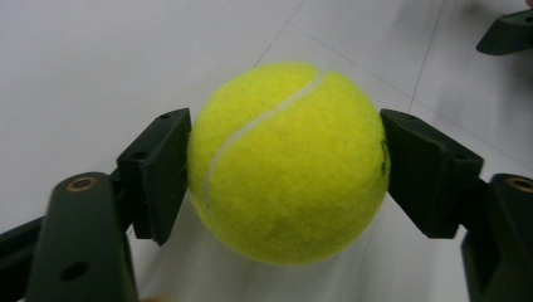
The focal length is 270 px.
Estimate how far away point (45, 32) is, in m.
0.126
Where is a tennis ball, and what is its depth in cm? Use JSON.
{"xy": [287, 162], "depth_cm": 6.7}
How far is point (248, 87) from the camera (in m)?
0.080
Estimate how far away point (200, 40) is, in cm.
14.7
